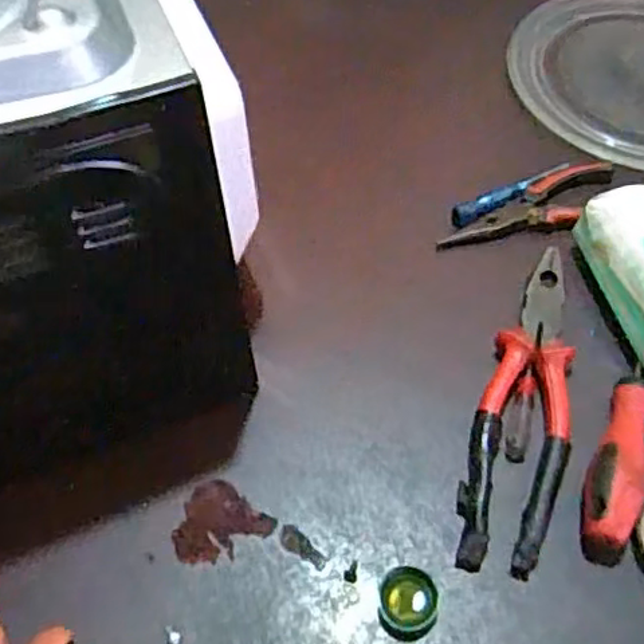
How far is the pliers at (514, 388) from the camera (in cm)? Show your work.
Edges: (550, 246), (480, 567)
Physical span across the line of sight ≈ 20.2 cm
Span in the image = √((550 − 480)² + (567 − 246)²) = 329 px
Focal length ≈ 770 px
Distance from the camera = focal length × physical span ÷ span in the image = 770 × 20.2 ÷ 329 = 47.3 cm
